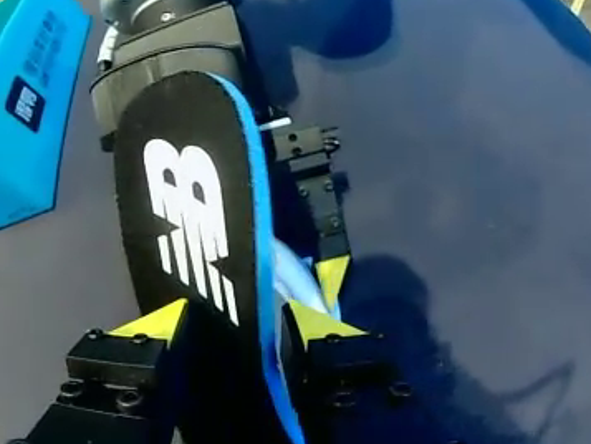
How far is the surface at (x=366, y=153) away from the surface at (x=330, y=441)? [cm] The distance is about 23.1 centimeters.
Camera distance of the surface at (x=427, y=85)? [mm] That's 273 millimeters.
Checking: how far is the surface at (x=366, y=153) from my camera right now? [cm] The camera is 26.6 centimeters from the surface at (x=366, y=153).
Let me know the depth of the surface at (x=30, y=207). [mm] 303 millimeters, roughly.
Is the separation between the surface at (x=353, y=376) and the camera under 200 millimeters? Yes
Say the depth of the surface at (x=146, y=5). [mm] 147 millimeters.
